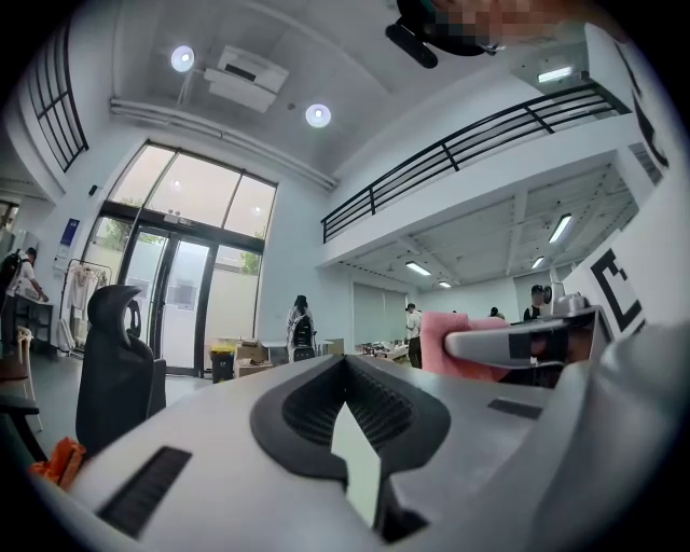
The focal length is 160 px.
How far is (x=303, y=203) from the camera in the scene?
13.122 ft

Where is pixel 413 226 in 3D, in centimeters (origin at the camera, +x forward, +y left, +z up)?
(227.2, -104.2, 74.0)

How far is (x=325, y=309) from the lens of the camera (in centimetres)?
376.3

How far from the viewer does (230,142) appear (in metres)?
2.64

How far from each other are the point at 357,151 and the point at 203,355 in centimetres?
550.1

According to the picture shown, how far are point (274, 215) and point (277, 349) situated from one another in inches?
111.03

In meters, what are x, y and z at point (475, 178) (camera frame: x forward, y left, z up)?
(1.540, -1.667, 1.238)

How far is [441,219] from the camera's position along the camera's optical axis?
205.6cm

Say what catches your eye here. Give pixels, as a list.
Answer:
- cloth (431, 333)

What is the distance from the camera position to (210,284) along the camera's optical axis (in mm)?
2518

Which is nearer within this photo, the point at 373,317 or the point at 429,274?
the point at 429,274

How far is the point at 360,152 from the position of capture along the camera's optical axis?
11.637ft

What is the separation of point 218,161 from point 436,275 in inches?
282.41

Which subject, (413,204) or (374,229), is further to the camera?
(374,229)

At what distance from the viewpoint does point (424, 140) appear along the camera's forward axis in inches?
95.35

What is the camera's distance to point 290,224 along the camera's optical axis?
11.922 feet

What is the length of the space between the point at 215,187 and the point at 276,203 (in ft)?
4.81

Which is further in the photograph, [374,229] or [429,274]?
[429,274]
